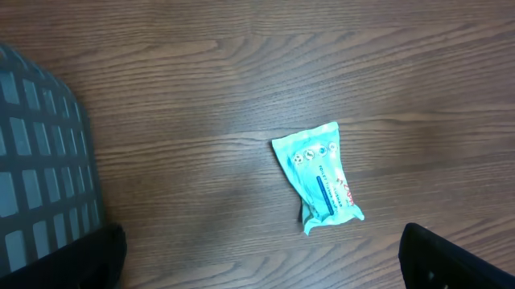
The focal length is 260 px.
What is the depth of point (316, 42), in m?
0.35
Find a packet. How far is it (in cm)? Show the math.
Pixel: (306, 149)
Edge pixels: (304, 131), (330, 224)
Span in the image = √((330 − 304)² + (224 − 131)²) = 97 px
Physical span ≈ 12.0 cm
Depth = focal length × physical span / span in the image = 260 × 12.0 / 97 = 32.2 cm
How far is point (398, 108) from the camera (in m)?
0.36
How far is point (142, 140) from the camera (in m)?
0.32
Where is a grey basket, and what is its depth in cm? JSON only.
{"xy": [51, 196], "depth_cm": 20.2}
